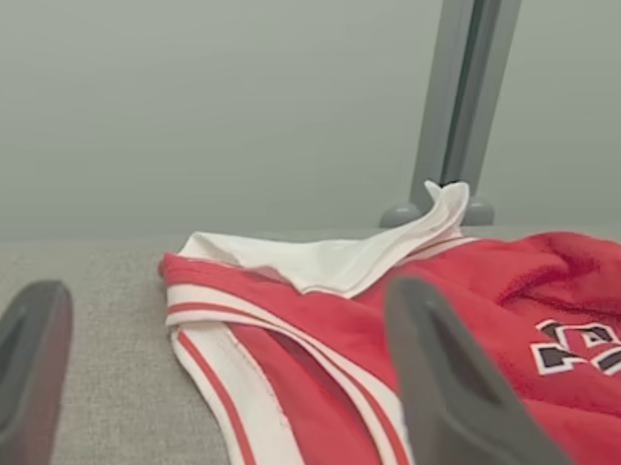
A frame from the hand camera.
Prompt: How far do you reckon the surface at (183, 212) is from the surface at (392, 202)? A rough figure will do. Answer in a sentence.
Response: Going straight from the surface at (183, 212) to the surface at (392, 202) covers 8 inches.

Prompt: Check whether the surface at (183, 212) lies at a greater depth than the surface at (108, 340). (yes/no)
Response: Yes.

Prompt: Say which is nearer to the lens: the surface at (138, 353) or the surface at (193, 21). Answer in a sentence.
Response: Comparing how far the surface at (138, 353) and the surface at (193, 21) are from the camera, the nearer is the surface at (138, 353).

Prompt: how far is the surface at (169, 172) from the surface at (193, 21) in real life
A rough figure will do. Answer in a sentence.
Response: The distance separating the surface at (193, 21) and the surface at (169, 172) is roughly 5 inches.

Prompt: Of the surface at (576, 416) and the surface at (392, 202), which sits deeper in the scene? Answer in a sentence.
Response: Of the surface at (576, 416) and the surface at (392, 202), the more distant from the viewpoint is the surface at (392, 202).

